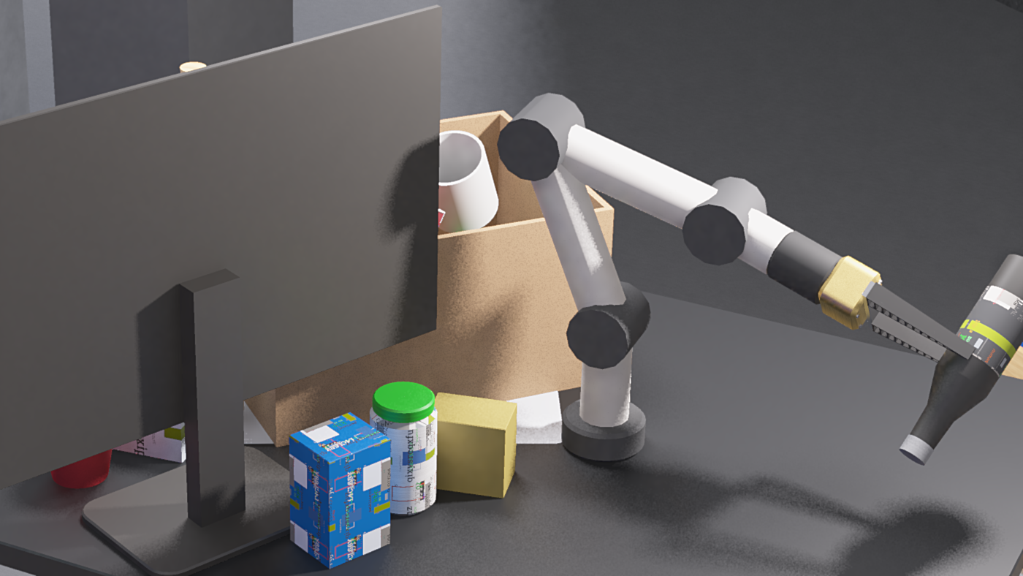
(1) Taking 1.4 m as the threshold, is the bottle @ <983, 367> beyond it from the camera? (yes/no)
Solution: yes
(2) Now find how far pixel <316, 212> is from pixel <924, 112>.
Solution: 3.10 m
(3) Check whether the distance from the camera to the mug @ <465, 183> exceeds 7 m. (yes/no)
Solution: no
